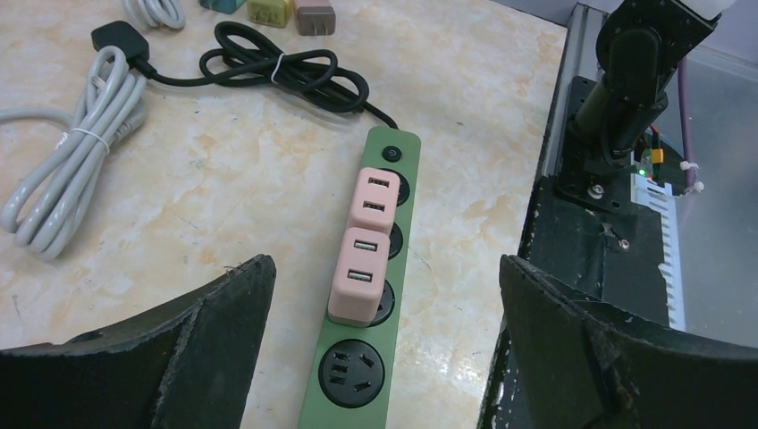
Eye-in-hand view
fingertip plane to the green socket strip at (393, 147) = 16 cm
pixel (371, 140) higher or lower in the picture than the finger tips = higher
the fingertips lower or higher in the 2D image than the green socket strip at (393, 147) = lower
